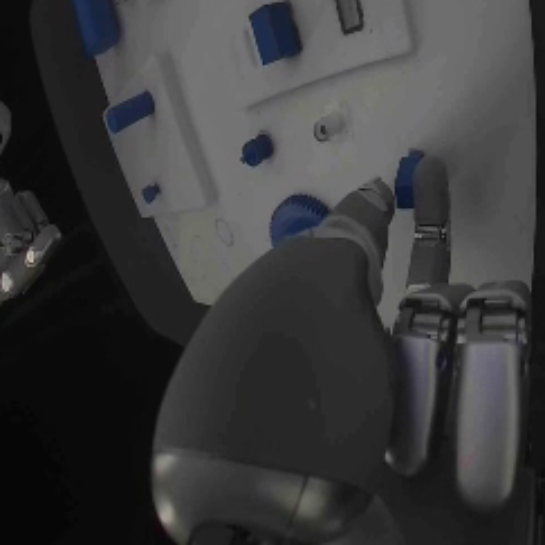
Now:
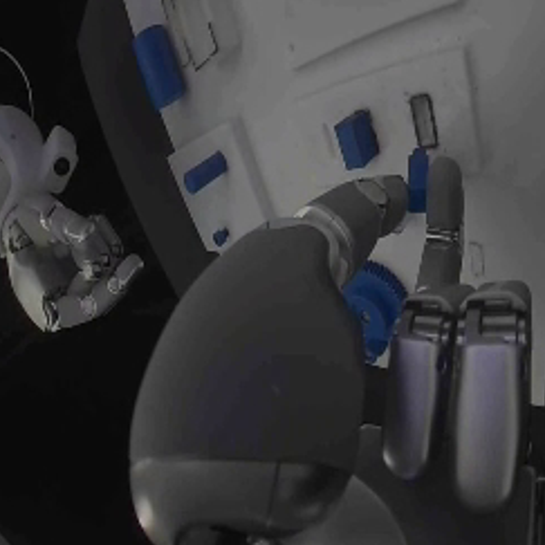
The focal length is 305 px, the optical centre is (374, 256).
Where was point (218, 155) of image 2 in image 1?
[146, 95]
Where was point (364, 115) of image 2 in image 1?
[284, 7]
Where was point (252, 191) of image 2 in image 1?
[178, 128]
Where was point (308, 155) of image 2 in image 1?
[230, 71]
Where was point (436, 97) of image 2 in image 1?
out of view
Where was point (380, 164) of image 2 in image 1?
[302, 62]
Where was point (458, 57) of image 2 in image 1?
out of view
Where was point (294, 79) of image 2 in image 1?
out of view
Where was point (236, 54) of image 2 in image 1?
out of view
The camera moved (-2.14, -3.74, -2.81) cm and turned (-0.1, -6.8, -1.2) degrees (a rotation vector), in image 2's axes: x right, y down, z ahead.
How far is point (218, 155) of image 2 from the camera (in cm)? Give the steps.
In image 1: (146, 95)
Lens distortion: too large to triangulate
Depth by eye ≈ 23.0 cm
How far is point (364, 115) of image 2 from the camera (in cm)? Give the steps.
In image 1: (284, 7)
Lens distortion: too large to triangulate
Depth by eye ≈ 15.4 cm
